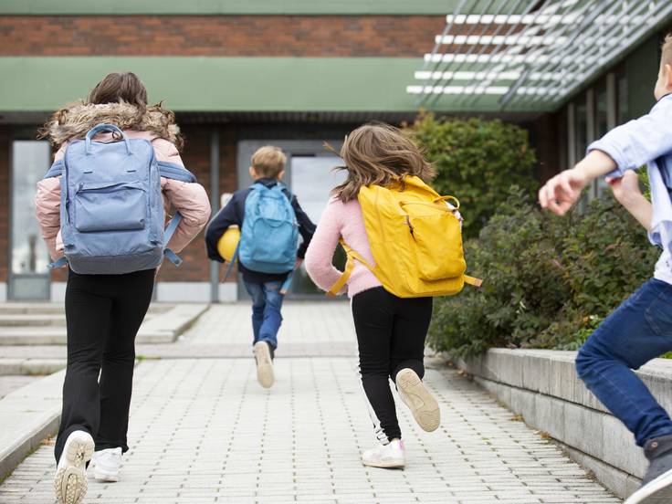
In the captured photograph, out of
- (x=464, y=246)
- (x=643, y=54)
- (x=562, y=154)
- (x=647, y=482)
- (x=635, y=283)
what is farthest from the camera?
(x=562, y=154)

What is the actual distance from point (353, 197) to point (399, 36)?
15127mm

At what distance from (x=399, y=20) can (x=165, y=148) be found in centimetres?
1570

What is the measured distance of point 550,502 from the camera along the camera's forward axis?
4359mm

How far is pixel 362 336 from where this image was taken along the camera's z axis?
5.05 m

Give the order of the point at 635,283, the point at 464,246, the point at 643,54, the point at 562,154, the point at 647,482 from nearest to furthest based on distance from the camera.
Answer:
the point at 647,482, the point at 635,283, the point at 464,246, the point at 643,54, the point at 562,154

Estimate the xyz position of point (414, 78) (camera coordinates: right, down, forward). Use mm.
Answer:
(1367, -3045, 18250)

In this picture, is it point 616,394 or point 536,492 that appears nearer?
point 616,394

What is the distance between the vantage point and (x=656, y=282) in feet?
10.3

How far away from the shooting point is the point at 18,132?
804 inches

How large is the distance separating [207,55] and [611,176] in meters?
17.3

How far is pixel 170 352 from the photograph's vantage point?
1070 centimetres

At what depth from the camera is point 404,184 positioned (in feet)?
16.6

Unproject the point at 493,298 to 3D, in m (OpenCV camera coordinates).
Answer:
(1.16, 0.34, 7.71)

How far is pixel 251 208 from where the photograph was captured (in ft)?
25.6

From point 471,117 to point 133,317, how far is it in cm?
1439

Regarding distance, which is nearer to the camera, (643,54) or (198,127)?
(643,54)

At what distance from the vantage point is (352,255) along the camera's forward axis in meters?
5.01

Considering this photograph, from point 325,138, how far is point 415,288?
15900 mm

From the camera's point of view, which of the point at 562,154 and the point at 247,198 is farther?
the point at 562,154

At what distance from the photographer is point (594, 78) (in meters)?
16.0

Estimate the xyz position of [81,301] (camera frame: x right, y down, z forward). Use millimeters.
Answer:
(-1062, 208, 4355)

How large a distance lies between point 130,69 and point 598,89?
26.2ft
